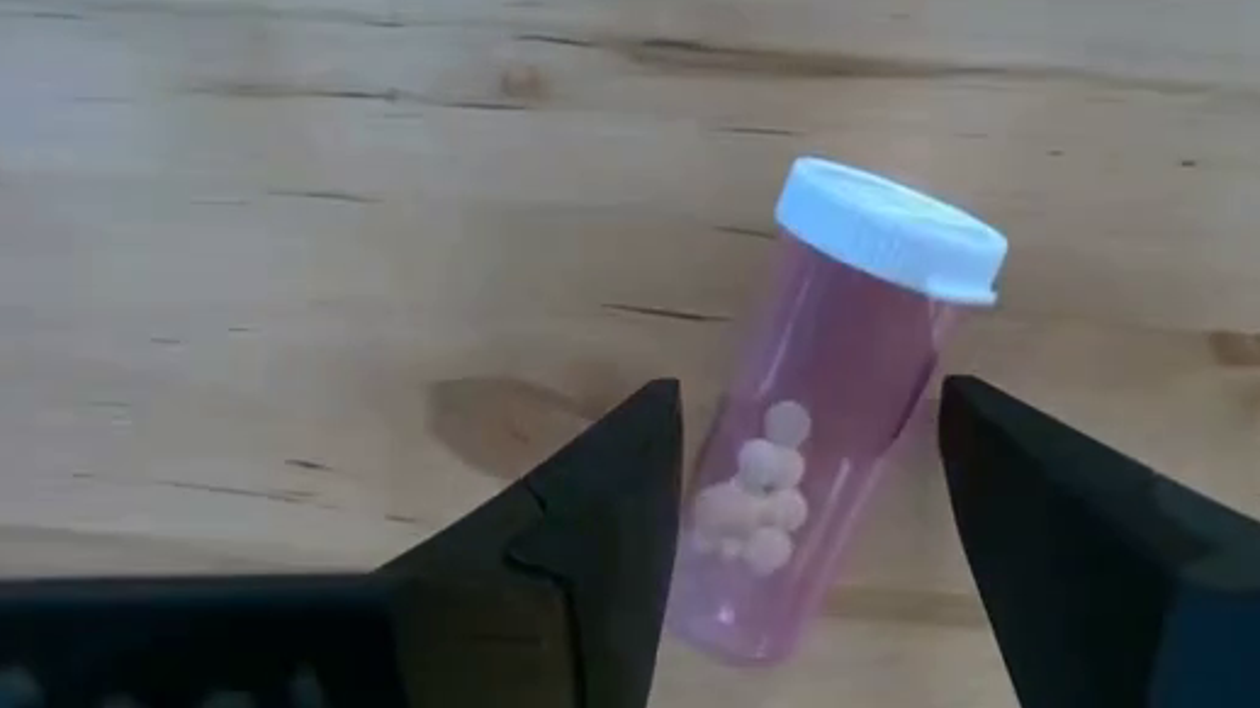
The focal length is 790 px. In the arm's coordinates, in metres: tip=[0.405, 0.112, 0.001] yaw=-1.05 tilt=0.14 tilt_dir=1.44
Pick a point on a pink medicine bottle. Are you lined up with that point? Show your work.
Pink medicine bottle: at (889, 256)
Where the gripper would land: (826, 406)
Gap right in the picture ≈ 0.007 m
Gap up in the picture ≈ 0.025 m
Picture right, in the arm's axes = (cos(yaw), sin(yaw)) = (cos(-1.05), sin(-1.05)) = (0.498, -0.867)
Picture up, in the arm's axes = (-sin(yaw), cos(yaw)) = (0.867, 0.498)
Move = gap right * picture right + gap up * picture up = 0.007 * (0.498, -0.867) + 0.025 * (0.867, 0.498) = (0.025, 0.006) m
Target = tip + move = (0.405, 0.112) + (0.025, 0.006) = (0.430, 0.118) m
Distance to move = sqrt(0.025^2 + 0.006^2) = 0.026 m
Lined up (within 0.02 m)? 0.026 >= 0.02, so no
